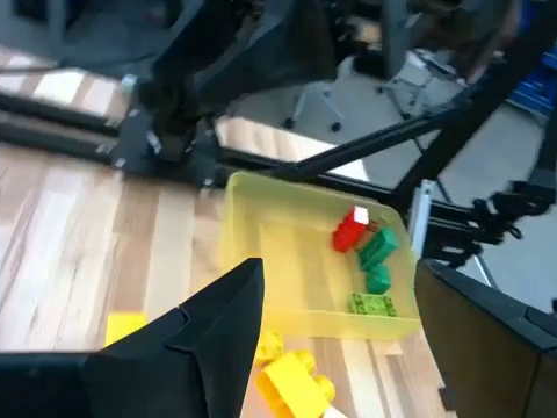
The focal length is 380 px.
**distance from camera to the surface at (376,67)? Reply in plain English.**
The surface at (376,67) sits 8.1 in from the camera.

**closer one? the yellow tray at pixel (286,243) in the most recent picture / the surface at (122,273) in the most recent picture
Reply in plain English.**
The yellow tray at pixel (286,243) in the most recent picture and the surface at (122,273) in the most recent picture differ in depth, and the closer of them is the surface at (122,273) in the most recent picture.

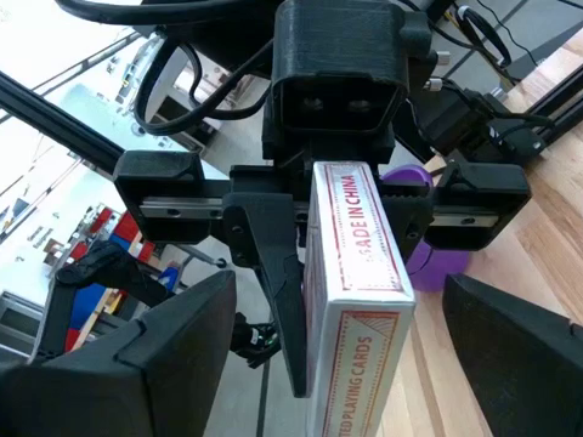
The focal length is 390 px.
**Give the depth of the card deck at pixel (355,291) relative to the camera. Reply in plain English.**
The estimated depth of the card deck at pixel (355,291) from the camera is 3.2 in.

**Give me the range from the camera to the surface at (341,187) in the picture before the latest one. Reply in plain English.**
Measured from the camera, the surface at (341,187) in the picture before the latest one is 24.0 in away.

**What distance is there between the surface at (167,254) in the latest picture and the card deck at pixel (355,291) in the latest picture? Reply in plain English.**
Going straight from the surface at (167,254) in the latest picture to the card deck at pixel (355,291) in the latest picture covers 186.9 in.

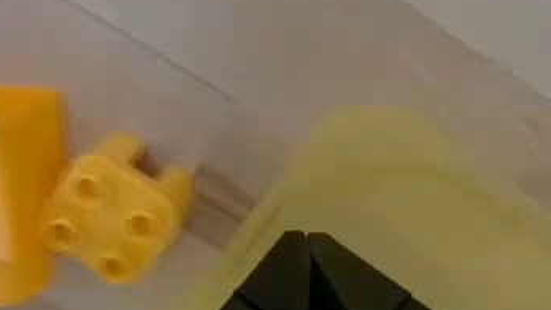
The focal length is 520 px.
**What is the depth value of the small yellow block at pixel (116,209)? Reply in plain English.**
The distance from the camera to the small yellow block at pixel (116,209) is 5.1 in.

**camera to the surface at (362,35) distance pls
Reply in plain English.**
The surface at (362,35) lies at roughly 5.1 in from the camera.

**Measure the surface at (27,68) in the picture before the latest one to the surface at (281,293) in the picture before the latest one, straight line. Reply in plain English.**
Taking depth into account, the surface at (27,68) in the picture before the latest one and the surface at (281,293) in the picture before the latest one are 171.7 in apart.

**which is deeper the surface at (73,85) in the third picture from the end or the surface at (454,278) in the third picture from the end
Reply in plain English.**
For the surface at (73,85) in the third picture from the end versus the surface at (454,278) in the third picture from the end, the deeper object is the surface at (73,85) in the third picture from the end.

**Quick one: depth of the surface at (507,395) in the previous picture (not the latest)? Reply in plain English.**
In camera coordinates, the surface at (507,395) in the previous picture (not the latest) has a depth of 3.0 in.

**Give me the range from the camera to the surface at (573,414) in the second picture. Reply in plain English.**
The surface at (573,414) in the second picture is at a depth of 2.4 in.

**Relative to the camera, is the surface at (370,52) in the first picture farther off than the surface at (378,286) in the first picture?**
no

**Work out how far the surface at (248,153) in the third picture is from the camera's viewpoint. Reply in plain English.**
The surface at (248,153) in the third picture lies at roughly 5.7 in from the camera.

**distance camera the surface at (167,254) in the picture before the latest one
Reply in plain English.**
Relative to the camera, the surface at (167,254) in the picture before the latest one sits at a depth of 180.7 in.

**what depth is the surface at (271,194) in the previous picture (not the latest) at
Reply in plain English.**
The surface at (271,194) in the previous picture (not the latest) has a depth from the camera of 6.5 in.

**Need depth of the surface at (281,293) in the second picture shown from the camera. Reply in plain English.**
From the lens, the surface at (281,293) in the second picture shown is about 6.0 in away.

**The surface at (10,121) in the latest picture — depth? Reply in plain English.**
The surface at (10,121) in the latest picture lies at roughly 4.8 in from the camera.

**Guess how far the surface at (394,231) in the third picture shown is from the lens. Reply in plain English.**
The range from the camera to the surface at (394,231) in the third picture shown is 5.8 in.

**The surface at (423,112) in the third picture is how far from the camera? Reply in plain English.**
Judging by eye, the surface at (423,112) in the third picture is 5.3 in from the camera.

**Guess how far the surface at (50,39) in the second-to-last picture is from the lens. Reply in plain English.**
The depth of the surface at (50,39) in the second-to-last picture is 146.7 in.

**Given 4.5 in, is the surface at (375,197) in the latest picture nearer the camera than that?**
no

